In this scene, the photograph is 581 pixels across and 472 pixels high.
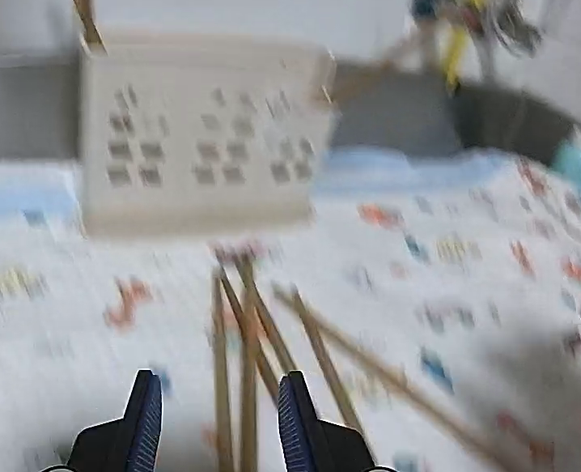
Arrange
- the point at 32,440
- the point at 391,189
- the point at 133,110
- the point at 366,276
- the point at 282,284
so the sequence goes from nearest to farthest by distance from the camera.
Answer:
1. the point at 32,440
2. the point at 133,110
3. the point at 282,284
4. the point at 366,276
5. the point at 391,189

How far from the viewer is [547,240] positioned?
0.522 m

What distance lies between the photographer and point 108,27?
1.265ft

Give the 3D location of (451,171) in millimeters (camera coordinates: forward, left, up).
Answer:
(629, -212, 85)

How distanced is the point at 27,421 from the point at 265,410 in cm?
12.5

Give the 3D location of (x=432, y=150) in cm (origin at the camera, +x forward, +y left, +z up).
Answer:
(64.9, -19.3, 11.4)

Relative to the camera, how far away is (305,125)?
368mm

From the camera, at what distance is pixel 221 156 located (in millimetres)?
348

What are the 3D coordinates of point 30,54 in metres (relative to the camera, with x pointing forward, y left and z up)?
(0.361, 0.214, 0.158)

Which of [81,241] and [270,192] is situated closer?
[81,241]

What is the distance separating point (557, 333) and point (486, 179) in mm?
285

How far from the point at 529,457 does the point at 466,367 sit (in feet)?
0.261

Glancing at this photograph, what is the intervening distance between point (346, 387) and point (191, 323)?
0.335 feet

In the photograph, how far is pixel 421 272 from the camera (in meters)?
0.406

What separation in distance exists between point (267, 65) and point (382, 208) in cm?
21.8

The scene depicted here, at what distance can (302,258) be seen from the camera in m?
0.384

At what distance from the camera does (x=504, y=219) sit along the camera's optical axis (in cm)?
53.9

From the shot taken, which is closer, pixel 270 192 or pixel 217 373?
pixel 217 373

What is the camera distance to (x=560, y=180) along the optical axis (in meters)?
0.587

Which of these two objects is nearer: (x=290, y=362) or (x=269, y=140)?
(x=290, y=362)

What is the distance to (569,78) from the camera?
0.642 m

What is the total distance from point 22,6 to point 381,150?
427 mm

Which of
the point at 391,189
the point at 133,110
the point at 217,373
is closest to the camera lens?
the point at 217,373
